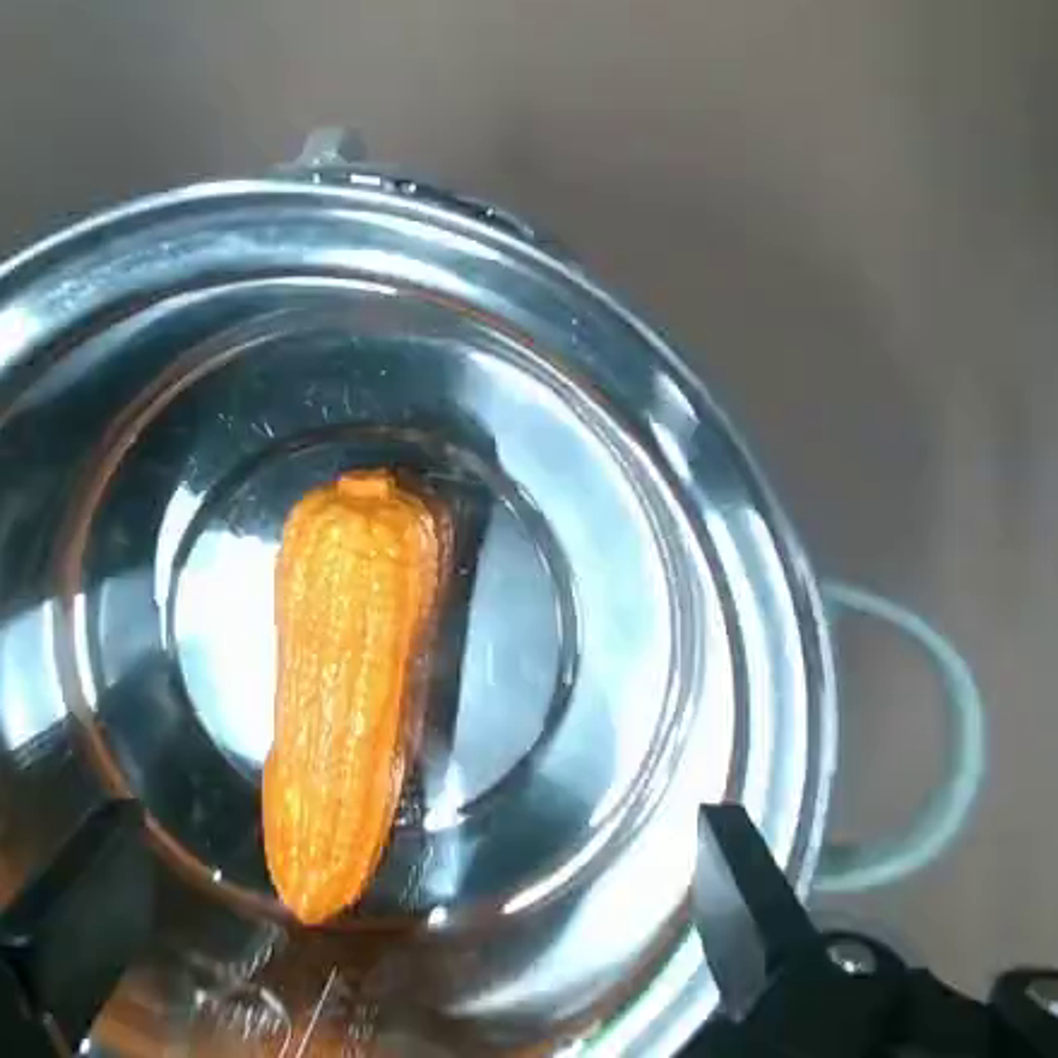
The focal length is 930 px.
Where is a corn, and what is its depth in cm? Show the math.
Pixel: (366, 547)
Opposite edges: (298, 917), (376, 472)
Apparent size = sqrt((376 - 298)**2 + (917 - 472)**2) = 452 px
Actual size ~ 13.2 cm
Depth = focal length * actual size / apparent size = 930 * 13.2 / 452 = 27.2 cm
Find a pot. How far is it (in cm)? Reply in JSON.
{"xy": [25, 583], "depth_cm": 27.6}
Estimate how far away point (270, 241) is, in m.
0.206
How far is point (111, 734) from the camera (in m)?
0.293
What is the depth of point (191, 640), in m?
0.298
